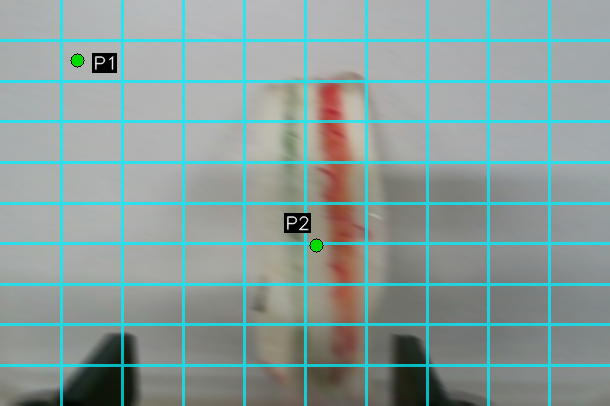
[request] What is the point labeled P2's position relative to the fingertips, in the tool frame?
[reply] The three-part move needed to put the fingertips on the point labeled P2 is 18 millimetres to the right, 13 millimetres up and 74 millimetres forward.
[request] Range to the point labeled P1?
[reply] The photo places the point labeled P1 at a depth of 251 millimetres.
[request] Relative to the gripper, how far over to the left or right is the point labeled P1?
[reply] I need to move sideways to line up with the point labeled P1, and the move is 99 millimetres to the left.
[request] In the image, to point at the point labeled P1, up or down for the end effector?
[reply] In the camera picture, the jaws need to travel toward the point labeled P1 by going up.
